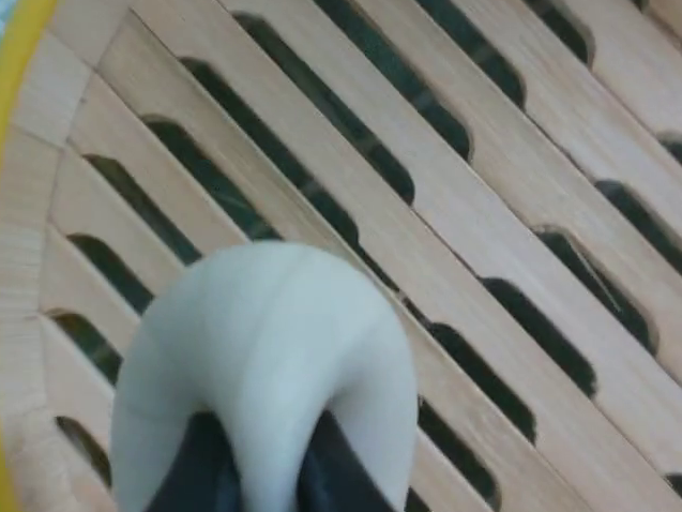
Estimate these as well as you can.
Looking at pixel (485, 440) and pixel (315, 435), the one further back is pixel (485, 440).
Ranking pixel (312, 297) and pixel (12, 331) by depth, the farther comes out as pixel (12, 331).
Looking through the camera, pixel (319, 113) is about 198 mm away.
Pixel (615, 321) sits 197 mm from the camera.
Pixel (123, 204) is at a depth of 198 mm.
